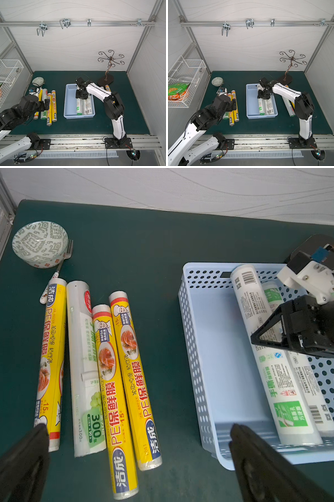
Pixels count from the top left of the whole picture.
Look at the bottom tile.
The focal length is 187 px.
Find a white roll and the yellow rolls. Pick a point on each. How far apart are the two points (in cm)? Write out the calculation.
White roll: pixel (283, 381), depth ~ 31.0 cm
Yellow rolls: pixel (132, 381), depth ~ 32.5 cm
Gap across the image ~ 25.2 cm
Depth gap = 32.5 - 31.0 = 1.5 cm
Distance = sqrt(gap across the image**2 + depth gap**2) = sqrt(25.2**2 + 1.5**2) = 25.2 cm
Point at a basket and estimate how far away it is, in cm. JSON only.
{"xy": [198, 356], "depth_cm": 30.8}
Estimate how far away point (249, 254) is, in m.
0.522
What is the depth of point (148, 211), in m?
0.566
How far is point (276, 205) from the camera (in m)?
0.560
